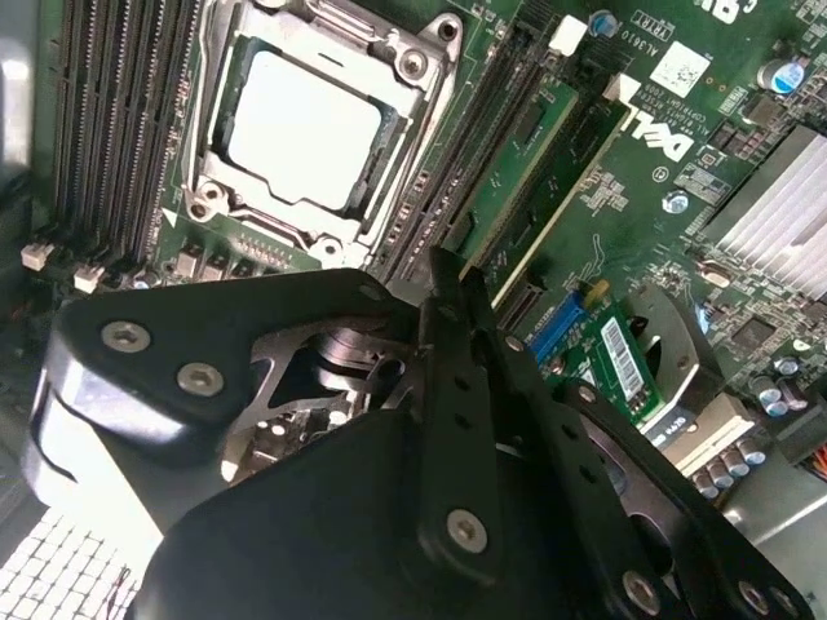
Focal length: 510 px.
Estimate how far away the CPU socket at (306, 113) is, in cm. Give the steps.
Physical span ≈ 6.9 cm
Opposite edges: (217, 85), (422, 151)
Apparent span = √((422 - 217)² + (151 - 85)²) = 215 px
Distance = focal length · physical span / apparent span = 510 · 6.9 / 215 = 16.4 cm
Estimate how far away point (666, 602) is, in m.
0.067
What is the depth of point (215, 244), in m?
0.200
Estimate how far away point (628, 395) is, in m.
0.142
